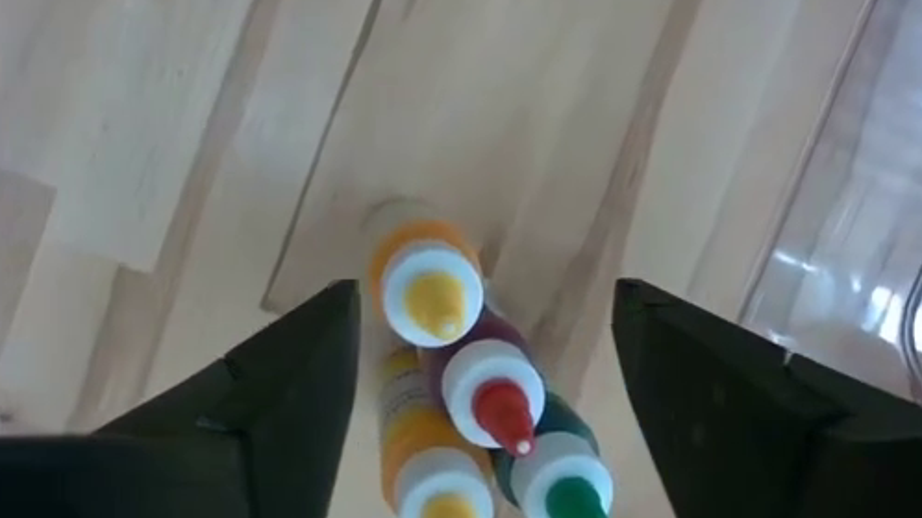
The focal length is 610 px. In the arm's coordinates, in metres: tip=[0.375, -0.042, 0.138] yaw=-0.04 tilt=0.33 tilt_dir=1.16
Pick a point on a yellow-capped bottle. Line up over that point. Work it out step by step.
Yellow-capped bottle: at (423, 261)
Spot straight below the gripper: (460, 272)
Offset right in the picture ≈ -0.009 m
Offset up in the picture ≈ 0.004 m
Picture right, in the arm's axes = (cos(yaw), sin(yaw)) = (cos(-0.04), sin(-0.04)) = (0.999, -0.040)
Picture up, in the arm's axes = (-sin(yaw), cos(yaw)) = (0.040, 0.999)
Move = offset right × picture right + offset up × picture up = -0.009 × (0.999, -0.040) + 0.004 × (0.040, 0.999) = (-0.009, 0.004) m
Target = tip + move = (0.375, -0.042) + (-0.009, 0.004) = (0.366, -0.038) m
Length of the move = √((-0.009)² + 0.004²) = 0.010 m
Lined up already (within 0.02 m)? 0.010 < 0.02, so yes
